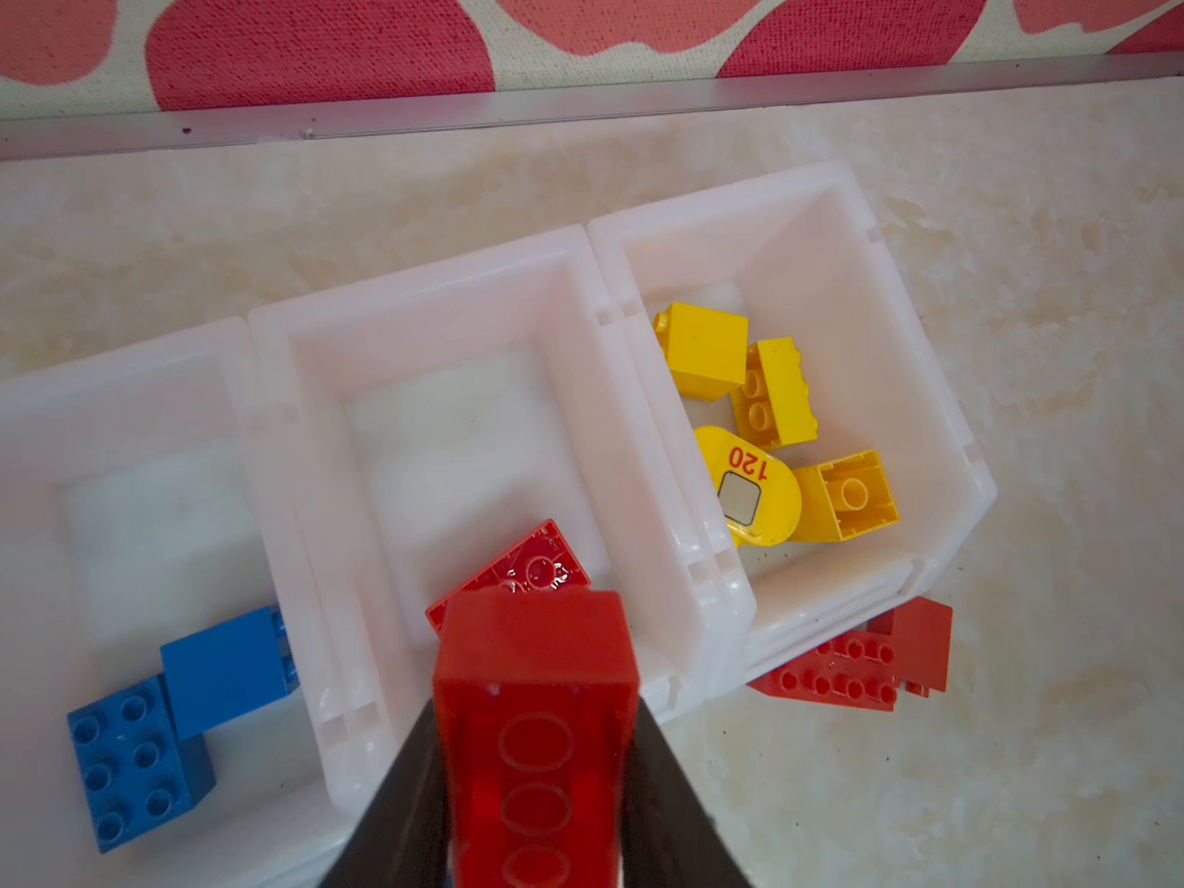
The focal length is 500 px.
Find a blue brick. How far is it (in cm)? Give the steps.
Location: (146, 772)
Endpoints: (108, 697), (164, 822)
Size in the image = sqrt((164 - 108)**2 + (822 - 697)**2) = 137 px
Physical size ~ 4.7 cm
Distance = focal length * physical size / size in the image = 500 * 4.7 / 137 = 17.2 cm
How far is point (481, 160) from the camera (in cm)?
26.6
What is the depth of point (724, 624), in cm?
16.3
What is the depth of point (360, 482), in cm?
22.2
